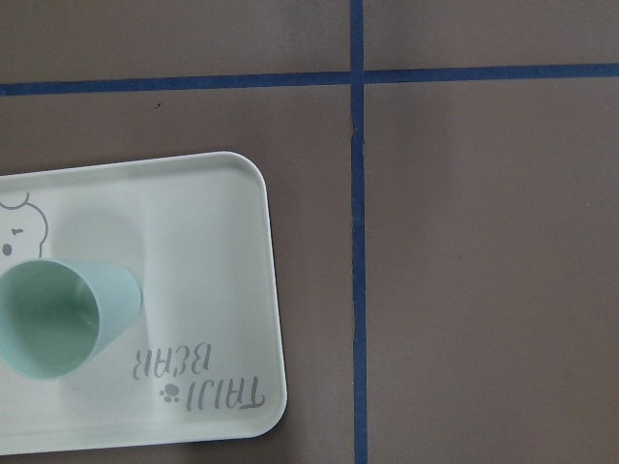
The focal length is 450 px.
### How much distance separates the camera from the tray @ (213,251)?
0.355 m

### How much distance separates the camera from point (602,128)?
0.342 m

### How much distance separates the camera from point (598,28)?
0.340 m

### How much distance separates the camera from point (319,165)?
0.351 m

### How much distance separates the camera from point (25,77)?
0.362 m

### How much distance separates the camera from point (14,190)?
0.362 m

